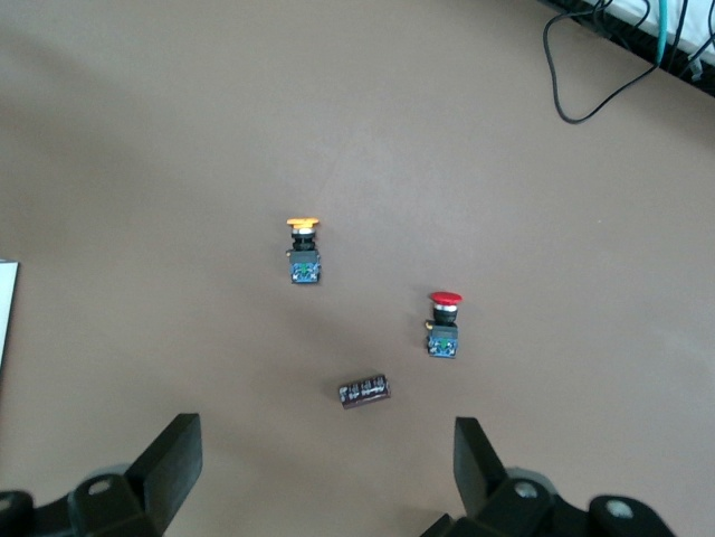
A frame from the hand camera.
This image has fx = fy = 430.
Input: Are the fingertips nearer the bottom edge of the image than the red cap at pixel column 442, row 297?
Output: yes
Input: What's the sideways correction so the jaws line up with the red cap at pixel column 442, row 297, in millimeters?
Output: 118 mm right
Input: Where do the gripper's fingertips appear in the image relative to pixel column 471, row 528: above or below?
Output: above
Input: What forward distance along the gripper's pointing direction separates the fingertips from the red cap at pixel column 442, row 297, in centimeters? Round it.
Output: 38 cm
